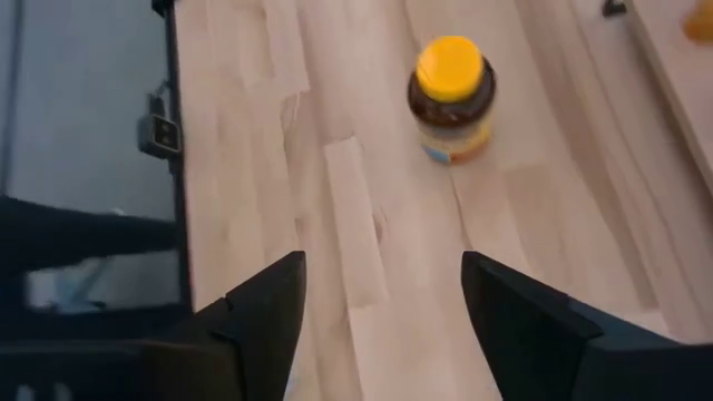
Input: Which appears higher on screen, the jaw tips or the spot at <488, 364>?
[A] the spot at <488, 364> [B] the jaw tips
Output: [B] the jaw tips
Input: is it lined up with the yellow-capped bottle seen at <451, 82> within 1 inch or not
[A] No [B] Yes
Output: [A] No
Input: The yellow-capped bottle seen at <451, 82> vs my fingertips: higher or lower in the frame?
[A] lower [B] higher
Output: [B] higher
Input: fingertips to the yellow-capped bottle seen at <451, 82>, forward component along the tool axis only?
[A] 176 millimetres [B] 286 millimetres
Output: [A] 176 millimetres
